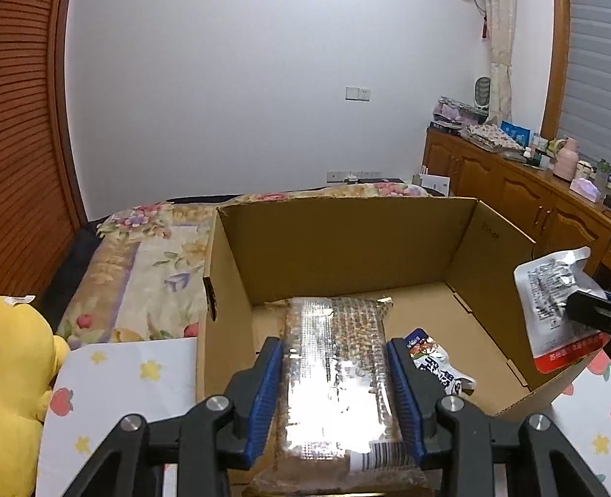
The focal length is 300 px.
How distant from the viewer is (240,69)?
5.064 ft

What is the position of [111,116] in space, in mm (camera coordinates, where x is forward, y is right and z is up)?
(1468, -1237, 845)

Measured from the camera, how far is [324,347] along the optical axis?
10.8 centimetres

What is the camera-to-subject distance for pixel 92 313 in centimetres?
55.7

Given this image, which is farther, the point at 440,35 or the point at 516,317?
the point at 440,35

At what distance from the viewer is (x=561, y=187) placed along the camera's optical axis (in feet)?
3.312

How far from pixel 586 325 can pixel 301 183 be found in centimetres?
200.5

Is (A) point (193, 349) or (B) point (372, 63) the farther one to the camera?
(B) point (372, 63)

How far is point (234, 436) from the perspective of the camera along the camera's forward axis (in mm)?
65

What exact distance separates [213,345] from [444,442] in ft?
0.413

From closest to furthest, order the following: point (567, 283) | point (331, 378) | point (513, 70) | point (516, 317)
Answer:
point (331, 378) → point (567, 283) → point (516, 317) → point (513, 70)

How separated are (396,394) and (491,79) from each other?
7.114 ft

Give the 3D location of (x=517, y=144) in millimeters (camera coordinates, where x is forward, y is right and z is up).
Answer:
(1409, 1261, 662)

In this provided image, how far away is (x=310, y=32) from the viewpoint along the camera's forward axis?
1494 millimetres

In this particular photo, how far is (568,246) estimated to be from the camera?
3.190 feet

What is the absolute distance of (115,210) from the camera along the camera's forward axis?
5.920 ft

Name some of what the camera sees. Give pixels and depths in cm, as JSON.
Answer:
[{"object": "brown snack block", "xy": [339, 385], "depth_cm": 9.6}, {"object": "cardboard box", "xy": [339, 248], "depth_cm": 31.6}]

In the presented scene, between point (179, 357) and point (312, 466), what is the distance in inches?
9.08
